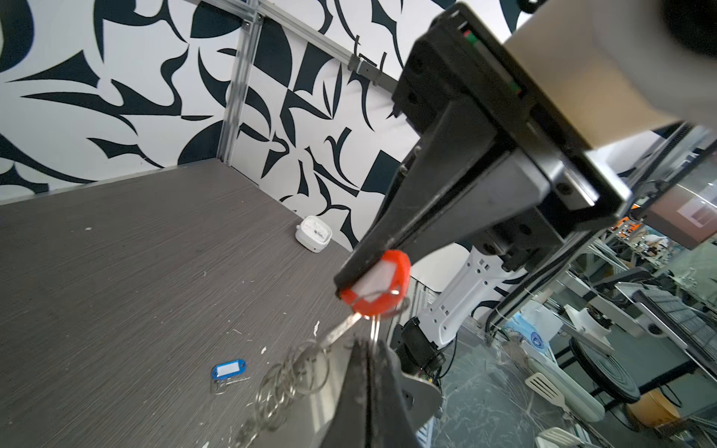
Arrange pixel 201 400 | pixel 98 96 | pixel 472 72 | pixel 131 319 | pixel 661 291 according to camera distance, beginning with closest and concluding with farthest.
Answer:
pixel 472 72
pixel 201 400
pixel 131 319
pixel 98 96
pixel 661 291

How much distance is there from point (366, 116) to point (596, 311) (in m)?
1.215

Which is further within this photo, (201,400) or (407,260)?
(201,400)

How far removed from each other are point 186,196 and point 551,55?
76.3 centimetres

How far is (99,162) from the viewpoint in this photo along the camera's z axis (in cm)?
55.6

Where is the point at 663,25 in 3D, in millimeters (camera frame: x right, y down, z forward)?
(65, -39, 55)

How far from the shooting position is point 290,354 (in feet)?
1.511

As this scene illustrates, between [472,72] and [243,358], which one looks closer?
[472,72]

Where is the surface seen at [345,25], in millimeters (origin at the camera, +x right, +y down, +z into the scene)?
(-58, -453, 644)

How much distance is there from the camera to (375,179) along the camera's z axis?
2.474ft

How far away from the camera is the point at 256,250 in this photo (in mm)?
612

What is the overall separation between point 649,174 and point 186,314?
0.950m

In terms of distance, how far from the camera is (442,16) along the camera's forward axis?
0.316 feet

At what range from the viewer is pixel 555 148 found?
0.315 feet

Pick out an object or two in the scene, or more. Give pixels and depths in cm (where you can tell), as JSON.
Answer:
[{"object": "blue key", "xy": [229, 369], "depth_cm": 39.7}, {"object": "keyring", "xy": [295, 369]}, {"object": "red key", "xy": [382, 295], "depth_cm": 8.0}]

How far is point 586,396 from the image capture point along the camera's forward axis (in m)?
0.624

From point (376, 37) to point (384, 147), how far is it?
253mm

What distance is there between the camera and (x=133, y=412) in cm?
31.9
